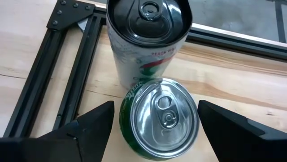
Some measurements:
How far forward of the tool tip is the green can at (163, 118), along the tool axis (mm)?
Close to 6 mm.
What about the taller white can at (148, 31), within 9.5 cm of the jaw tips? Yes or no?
yes
